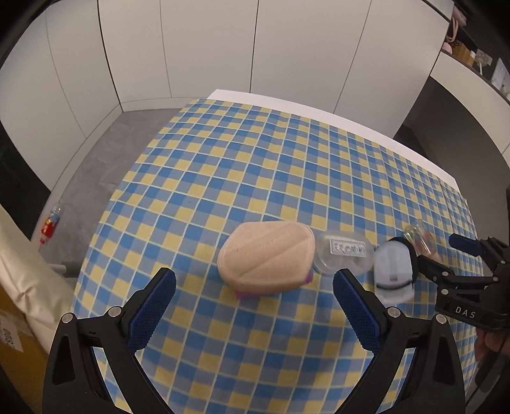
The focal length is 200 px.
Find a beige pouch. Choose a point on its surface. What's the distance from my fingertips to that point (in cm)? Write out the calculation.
Where the fingertips would meet: pixel (253, 266), depth ≈ 13.1 cm
Beige pouch: pixel (266, 258), depth ≈ 12.1 cm
Ahead = object depth - fingertip depth = 12.1 - 13.1 = -1.0 cm
Right of the fingertips ≈ 0.8 cm
Down from the fingertips ≈ -0.8 cm
Straight-line distance = √(ahead² + right² + down²) = √((-1.0)² + 0.8² + (-0.8)²) = 1.5 cm
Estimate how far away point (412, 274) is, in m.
0.124
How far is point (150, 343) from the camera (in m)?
0.110
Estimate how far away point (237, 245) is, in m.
0.132
